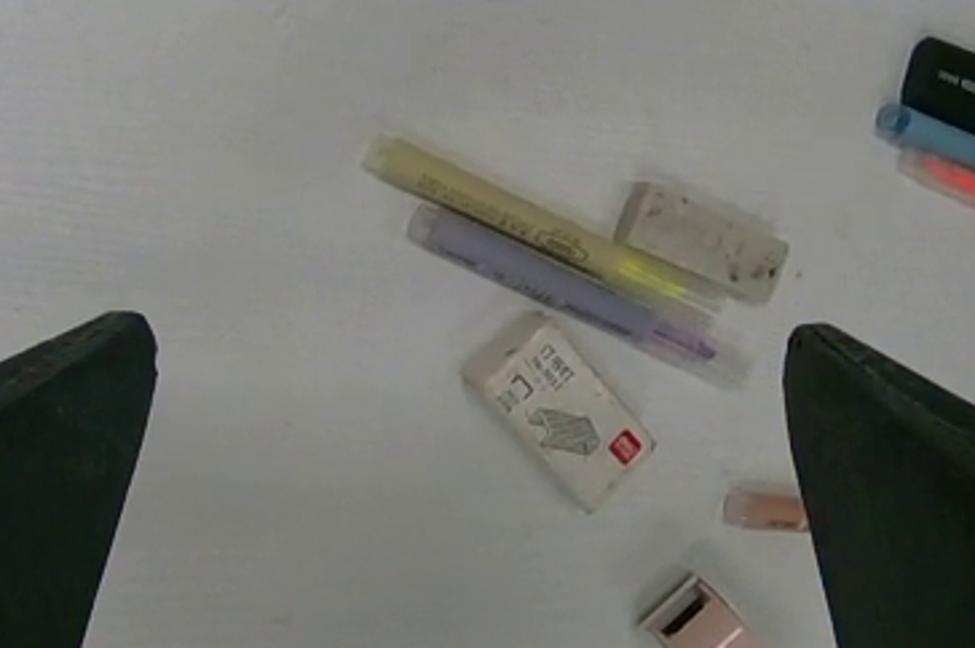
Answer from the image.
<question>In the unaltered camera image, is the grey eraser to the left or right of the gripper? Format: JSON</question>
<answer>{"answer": "right"}</answer>
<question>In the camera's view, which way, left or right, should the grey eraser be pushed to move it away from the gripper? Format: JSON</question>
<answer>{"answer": "right"}</answer>
